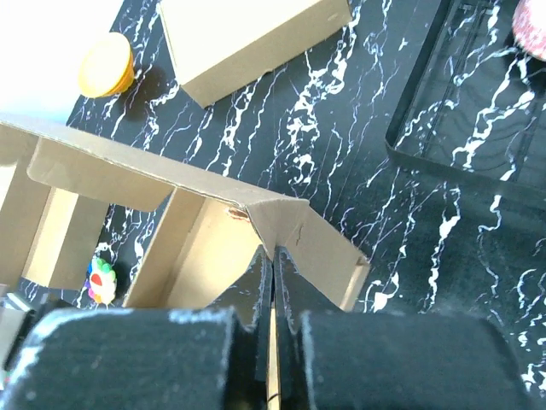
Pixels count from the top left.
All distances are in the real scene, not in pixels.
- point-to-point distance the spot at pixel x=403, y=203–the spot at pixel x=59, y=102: 701 mm
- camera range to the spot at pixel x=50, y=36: 635 mm
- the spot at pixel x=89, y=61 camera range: 609 mm
